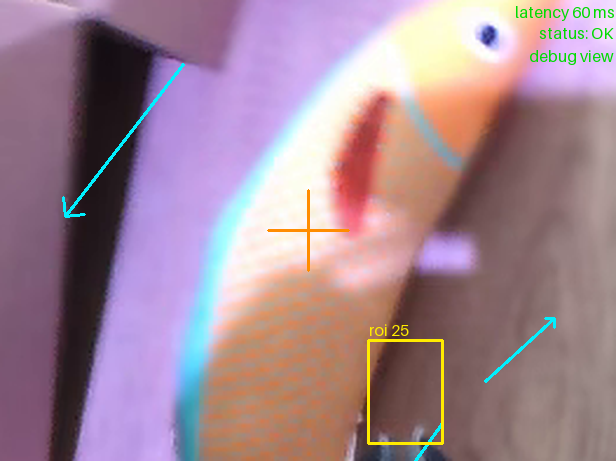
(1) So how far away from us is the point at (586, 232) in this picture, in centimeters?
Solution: 28.6 cm.
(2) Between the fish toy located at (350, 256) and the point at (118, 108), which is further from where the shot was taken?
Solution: The point at (118, 108).
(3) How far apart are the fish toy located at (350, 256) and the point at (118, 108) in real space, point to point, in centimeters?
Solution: 12.4 cm.
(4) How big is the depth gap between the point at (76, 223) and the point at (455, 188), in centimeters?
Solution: 5.5 cm.
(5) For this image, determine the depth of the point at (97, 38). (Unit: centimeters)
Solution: 36.0 cm.
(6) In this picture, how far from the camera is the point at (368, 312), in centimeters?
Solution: 27.2 cm.
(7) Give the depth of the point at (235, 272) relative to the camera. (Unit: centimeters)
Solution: 26.9 cm.
